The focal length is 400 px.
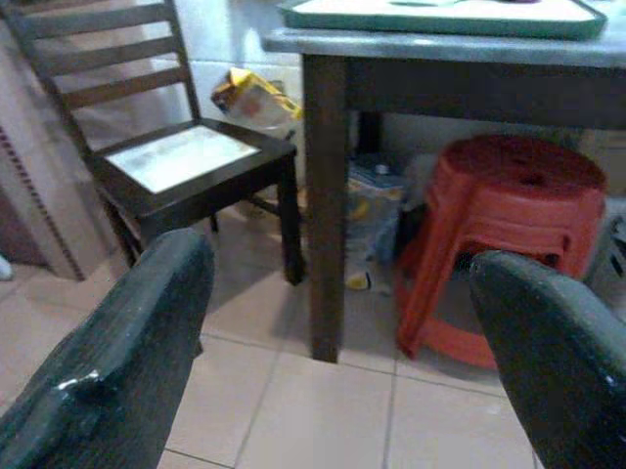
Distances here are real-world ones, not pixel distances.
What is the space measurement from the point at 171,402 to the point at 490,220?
687mm

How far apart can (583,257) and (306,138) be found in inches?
20.94

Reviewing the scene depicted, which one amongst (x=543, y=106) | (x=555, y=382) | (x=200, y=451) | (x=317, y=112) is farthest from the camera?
(x=200, y=451)

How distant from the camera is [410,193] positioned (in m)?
1.02

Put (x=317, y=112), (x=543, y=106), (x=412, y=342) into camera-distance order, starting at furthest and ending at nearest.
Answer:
(x=412, y=342), (x=317, y=112), (x=543, y=106)

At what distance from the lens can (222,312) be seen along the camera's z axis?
3.444 feet

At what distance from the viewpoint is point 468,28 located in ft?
1.51

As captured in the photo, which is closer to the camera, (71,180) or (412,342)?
(412,342)

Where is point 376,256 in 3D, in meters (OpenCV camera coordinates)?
(0.164, 0.059, 1.074)

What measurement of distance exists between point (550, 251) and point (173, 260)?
732 mm

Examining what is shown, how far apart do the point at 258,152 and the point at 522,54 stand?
599 millimetres

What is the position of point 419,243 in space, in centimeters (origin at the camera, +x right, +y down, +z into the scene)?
(24.9, 2.2, 95.1)

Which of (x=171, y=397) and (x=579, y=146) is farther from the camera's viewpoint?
(x=579, y=146)

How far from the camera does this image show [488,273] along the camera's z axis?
9.2cm

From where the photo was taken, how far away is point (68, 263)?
1.11 m

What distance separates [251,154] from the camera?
899mm

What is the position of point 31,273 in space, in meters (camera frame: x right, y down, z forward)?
(-0.855, 0.115, 1.174)

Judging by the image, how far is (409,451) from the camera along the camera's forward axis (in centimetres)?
77.4

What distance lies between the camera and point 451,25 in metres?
0.47

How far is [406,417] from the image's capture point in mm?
825

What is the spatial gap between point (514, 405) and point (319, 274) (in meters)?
0.69

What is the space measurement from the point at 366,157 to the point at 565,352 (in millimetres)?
1000

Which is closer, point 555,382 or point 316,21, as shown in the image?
point 555,382
